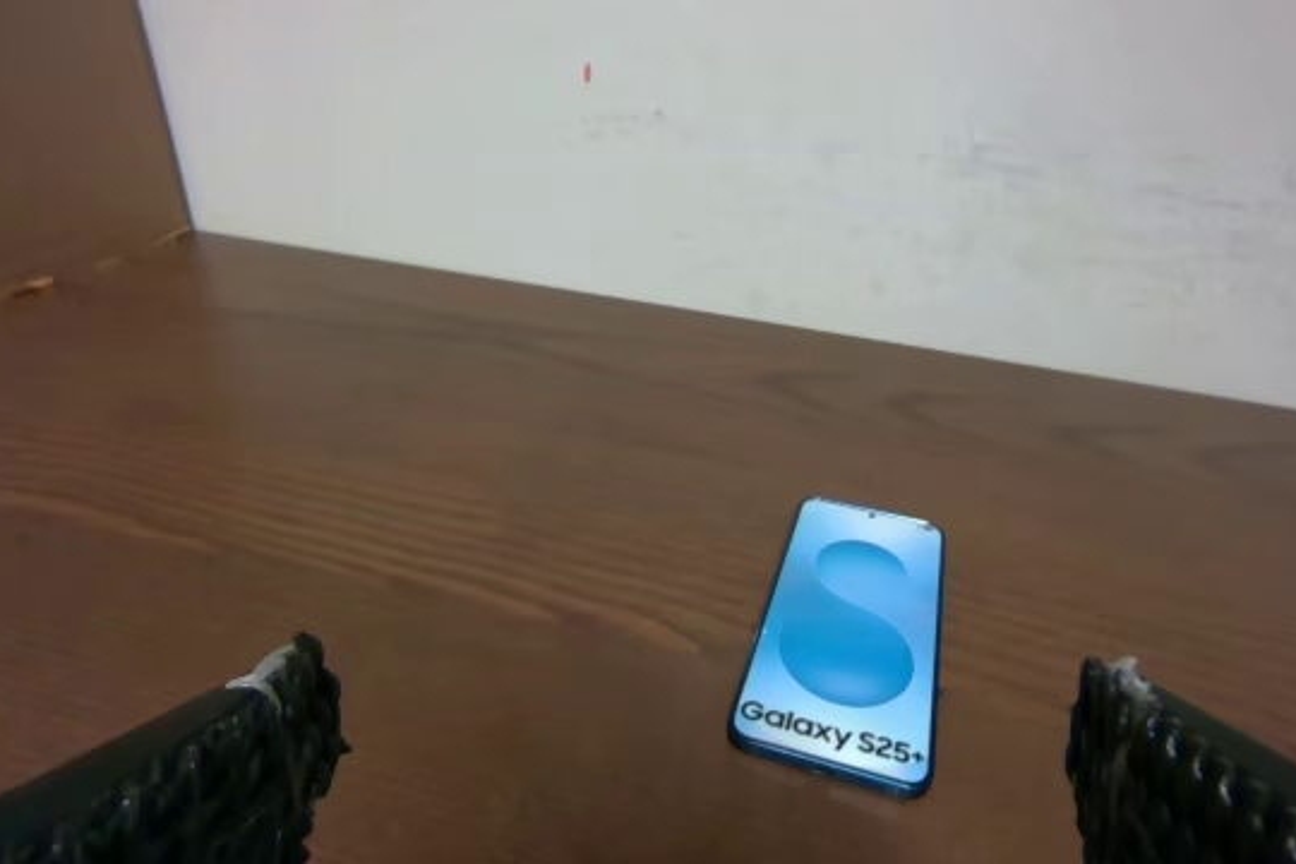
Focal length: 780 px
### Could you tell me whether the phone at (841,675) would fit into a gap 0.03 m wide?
no

